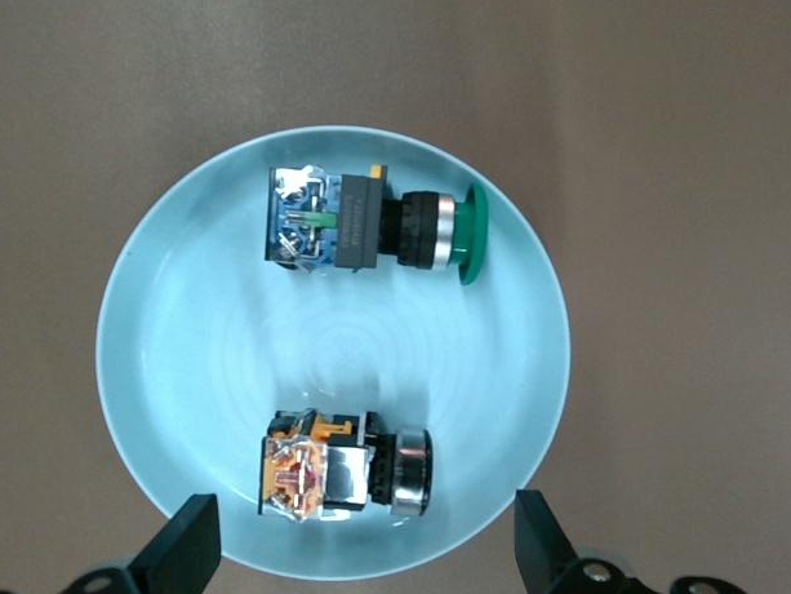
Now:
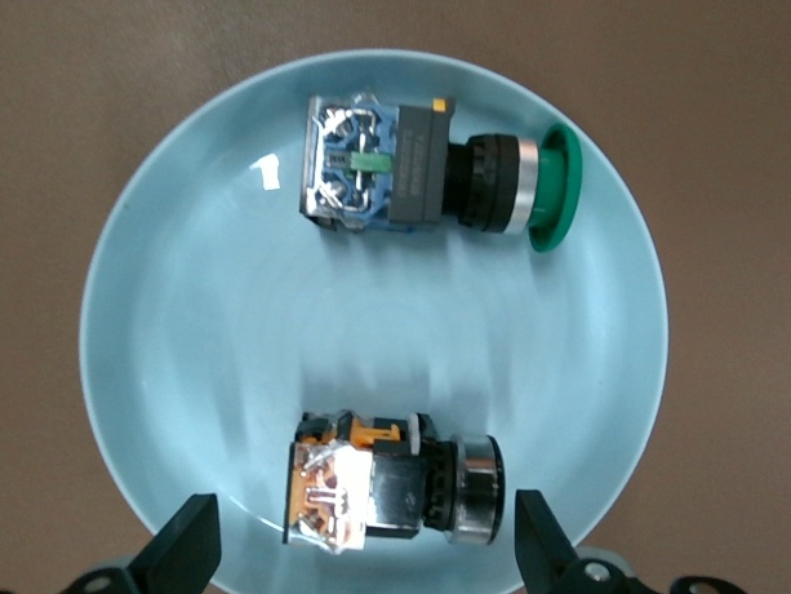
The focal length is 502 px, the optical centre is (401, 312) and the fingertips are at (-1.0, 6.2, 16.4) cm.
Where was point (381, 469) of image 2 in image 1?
[333, 457]
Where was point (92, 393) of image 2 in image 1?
[106, 396]
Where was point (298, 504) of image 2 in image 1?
[269, 484]
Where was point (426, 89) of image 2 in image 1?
[369, 153]
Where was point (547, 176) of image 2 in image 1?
[465, 224]
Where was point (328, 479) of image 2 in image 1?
[293, 465]
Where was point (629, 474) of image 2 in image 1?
[540, 460]
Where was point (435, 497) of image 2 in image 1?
[377, 479]
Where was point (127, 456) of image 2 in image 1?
[135, 446]
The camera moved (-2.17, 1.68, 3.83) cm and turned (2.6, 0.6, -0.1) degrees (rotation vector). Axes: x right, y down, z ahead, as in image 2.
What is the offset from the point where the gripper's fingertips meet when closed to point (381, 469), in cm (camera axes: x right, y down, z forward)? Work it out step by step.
Same point in image 1: (333, 457)
Lens distortion: small
Without the rotation = (333, 457) rotated by (-2.6, -0.6, 0.1) degrees = (326, 482)
Disparity in x = 326 - 381 = -55 px
Pixels from centre = 326 - 401 = -75 px
Depth = (focal length · move right - pixels from centre · move ahead) / disparity = (502 · (-2.17) - (-75) · 3.83) / (-55) = (-1089.34 - (-287.25)) / (-55) = -802.09 / (-55) = 14.6 cm
Right of the camera = (x - centre x) · depth / focal length = (381 - 401) · 14.6 / 502 = -0.6 cm
Down from the camera = (y - centre y) · depth / focal length = (469 - 312) · 14.6 / 502 = 4.6 cm
Offset = (right, down, depth) - fingertips = (-0.6, 4.6, 14.6) - (-1.0, 6.2, 16.4) = (0.4, -1.6, -1.8) cm
Between the fingers? no
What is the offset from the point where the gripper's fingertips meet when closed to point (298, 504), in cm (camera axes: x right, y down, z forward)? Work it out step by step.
Same point in image 1: (269, 484)
Lens distortion: small
Without the rotation = (269, 484) rotated by (-2.6, -0.6, 0.1) degrees = (261, 510)
Disparity in x = 261 - 298 = -37 px
Pixels from centre = 261 - 401 = -140 px
Depth = (focal length · move right - pixels from centre · move ahead) / disparity = (502 · (-2.17) - (-140) · 3.83) / (-37) = (-1089.34 - (-536.2)) / (-37) = -553.14 / (-37) = 14.9 cm
Right of the camera = (x - centre x) · depth / focal length = (298 - 401) · 14.9 / 502 = -3.1 cm
Down from the camera = (y - centre y) · depth / focal length = (504 - 312) · 14.9 / 502 = 5.7 cm
Offset = (right, down, depth) - fingertips = (-3.1, 5.7, 14.9) - (-1.0, 6.2, 16.4) = (-2.1, -0.5, -1.5) cm
Between the fingers? maybe
